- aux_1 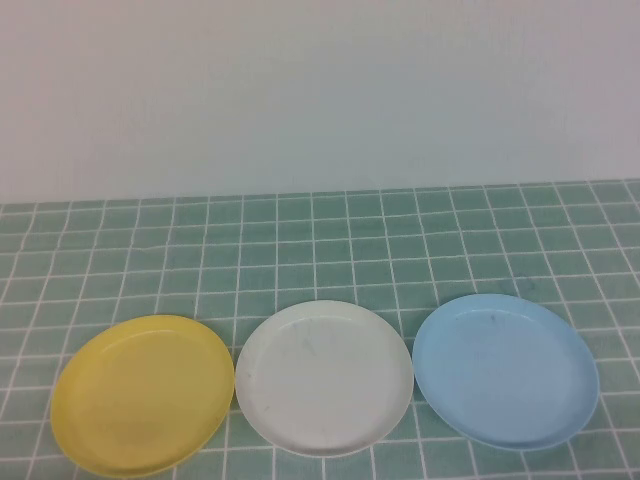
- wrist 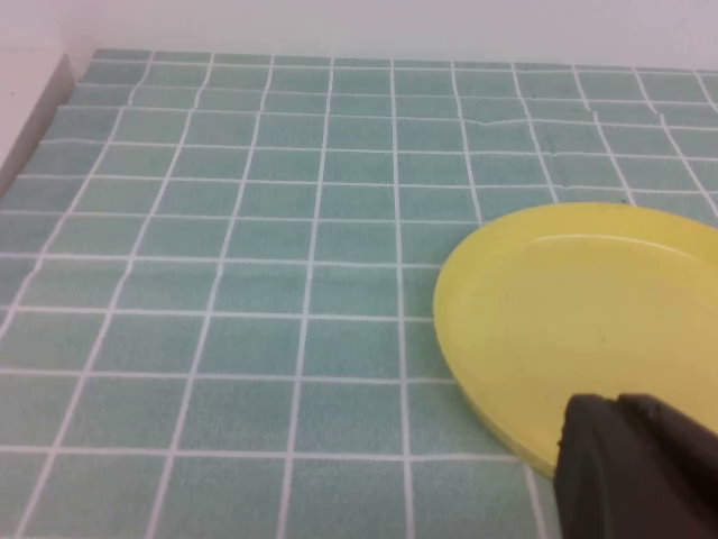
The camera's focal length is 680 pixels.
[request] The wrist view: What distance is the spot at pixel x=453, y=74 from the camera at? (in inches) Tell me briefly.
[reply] The depth is 21.9 inches.
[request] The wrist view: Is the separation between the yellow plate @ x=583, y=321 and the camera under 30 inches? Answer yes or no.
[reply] yes
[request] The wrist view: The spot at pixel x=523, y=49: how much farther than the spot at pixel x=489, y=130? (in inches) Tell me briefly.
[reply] The gap is 2.9 inches.
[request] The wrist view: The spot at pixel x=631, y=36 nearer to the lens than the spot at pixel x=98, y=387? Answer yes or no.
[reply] no
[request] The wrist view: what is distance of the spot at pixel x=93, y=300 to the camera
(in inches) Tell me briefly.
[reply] I'd estimate 14.1 inches.
